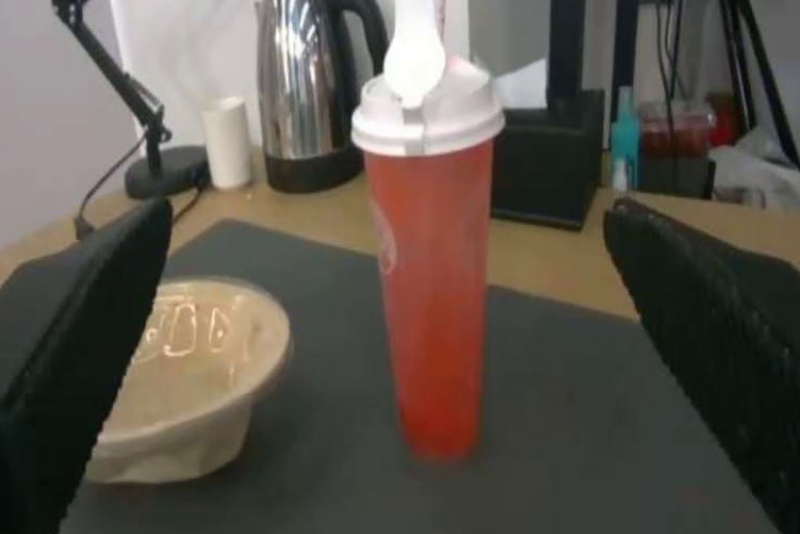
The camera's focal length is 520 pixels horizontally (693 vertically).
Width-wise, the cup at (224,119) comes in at 6.6 cm.
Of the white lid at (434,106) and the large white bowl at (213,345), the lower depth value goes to the white lid.
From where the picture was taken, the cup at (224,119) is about 76.9 cm away.
